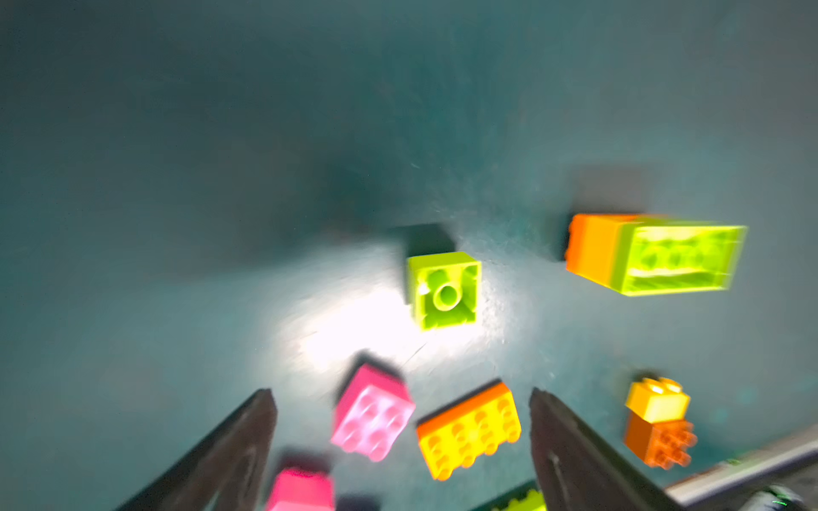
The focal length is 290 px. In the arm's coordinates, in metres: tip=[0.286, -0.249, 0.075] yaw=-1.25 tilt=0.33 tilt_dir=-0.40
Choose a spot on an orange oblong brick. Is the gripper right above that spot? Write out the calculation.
Orange oblong brick: pixel (467, 432)
Where the gripper would land: (378, 317)
Gap right in the picture ≈ 0.052 m
Gap up in the picture ≈ -0.073 m
Picture right, in the arm's axes = (cos(yaw), sin(yaw)) = (cos(-1.25), sin(-1.25)) = (0.315, -0.949)
Picture up, in the arm's axes = (-sin(yaw), cos(yaw)) = (0.949, 0.315)
Move = gap right × picture right + gap up × picture up = 0.052 × (0.315, -0.949) + (-0.073) × (0.949, 0.315) = (-0.053, -0.072) m
Goal = tip + move = (0.286, -0.249) + (-0.053, -0.072) = (0.233, -0.321) m
Length of the move = √((-0.053)² + (-0.072)²) = 0.089 m
Lined up (within 0.02 m)? 0.089 ≥ 0.02, so no
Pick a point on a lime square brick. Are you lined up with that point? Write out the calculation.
Lime square brick: pixel (444, 275)
Where the gripper would land: (378, 317)
Gap right in the picture ≈ 0.031 m
Gap up in the picture ≈ 0.027 m
Picture right, in the arm's axes = (cos(yaw), sin(yaw)) = (cos(-1.25), sin(-1.25)) = (0.315, -0.949)
Picture up, in the arm's axes = (-sin(yaw), cos(yaw)) = (0.949, 0.315)
Move = gap right × picture right + gap up × picture up = 0.031 × (0.315, -0.949) + 0.027 × (0.949, 0.315) = (0.035, -0.021) m
Goal = tip + move = (0.286, -0.249) + (0.035, -0.021) = (0.321, -0.270) m
Length of the move = √(0.035² + (-0.021)²) = 0.041 m
Lined up (within 0.02 m)? 0.041 ≥ 0.02, so no
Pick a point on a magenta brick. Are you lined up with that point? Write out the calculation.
Magenta brick: pixel (376, 407)
Where the gripper would land: (378, 317)
Gap right in the picture ≈ -0.004 m
Gap up in the picture ≈ -0.040 m
Picture right, in the arm's axes = (cos(yaw), sin(yaw)) = (cos(-1.25), sin(-1.25)) = (0.315, -0.949)
Picture up, in the arm's axes = (-sin(yaw), cos(yaw)) = (0.949, 0.315)
Move = gap right × picture right + gap up × picture up = -0.004 × (0.315, -0.949) + (-0.040) × (0.949, 0.315) = (-0.039, -0.009) m
Goal = tip + move = (0.286, -0.249) + (-0.039, -0.009) = (0.247, -0.258) m
Length of the move = √((-0.039)² + (-0.009)²) = 0.040 m
Lined up (within 0.02 m)? 0.040 ≥ 0.02, so no
